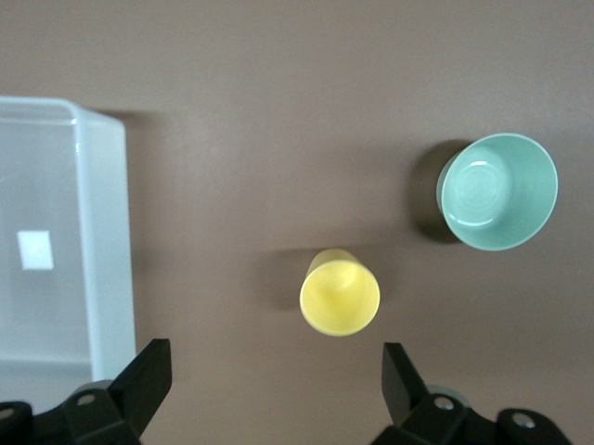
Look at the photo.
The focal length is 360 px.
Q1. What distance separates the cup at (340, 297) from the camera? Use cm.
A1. 42.3cm.

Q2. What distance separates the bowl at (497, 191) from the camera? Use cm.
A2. 40.6cm.

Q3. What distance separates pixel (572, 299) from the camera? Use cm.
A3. 43.7cm.

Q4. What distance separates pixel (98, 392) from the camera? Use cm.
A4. 10.9cm.

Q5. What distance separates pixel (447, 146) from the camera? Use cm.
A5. 39.8cm.

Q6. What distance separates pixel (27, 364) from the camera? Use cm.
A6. 44.2cm.

